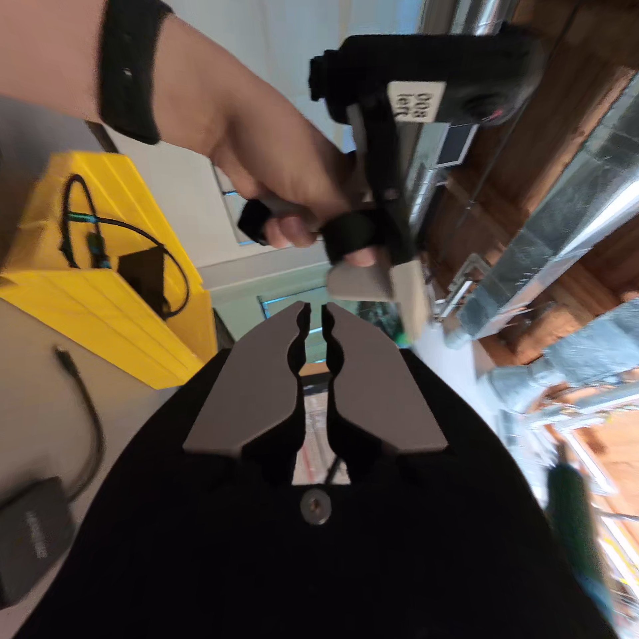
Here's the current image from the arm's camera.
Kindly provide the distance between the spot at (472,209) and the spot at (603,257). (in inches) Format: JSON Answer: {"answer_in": 43.3}
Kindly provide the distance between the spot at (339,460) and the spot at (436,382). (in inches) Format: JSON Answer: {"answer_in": 17.9}
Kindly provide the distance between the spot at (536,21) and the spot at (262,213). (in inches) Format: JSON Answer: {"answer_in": 114.9}
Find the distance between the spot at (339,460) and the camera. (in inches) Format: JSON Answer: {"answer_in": 18.7}
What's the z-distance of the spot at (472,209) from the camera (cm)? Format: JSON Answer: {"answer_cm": 269.6}
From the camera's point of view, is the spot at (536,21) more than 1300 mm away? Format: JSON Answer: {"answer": true}
